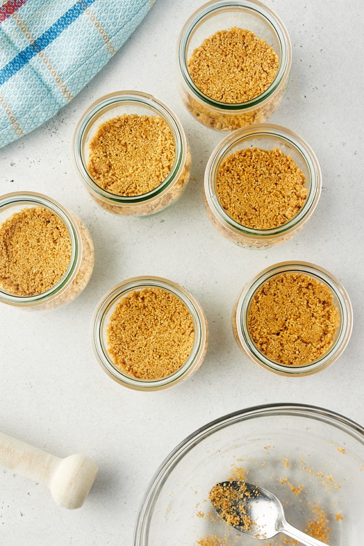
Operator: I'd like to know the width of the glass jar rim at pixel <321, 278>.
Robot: 8.6 centimeters
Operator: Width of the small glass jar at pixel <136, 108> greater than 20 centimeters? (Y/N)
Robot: N
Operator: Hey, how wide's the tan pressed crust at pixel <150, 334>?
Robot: 6.6 centimeters
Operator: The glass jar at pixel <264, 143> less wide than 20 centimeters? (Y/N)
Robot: Y
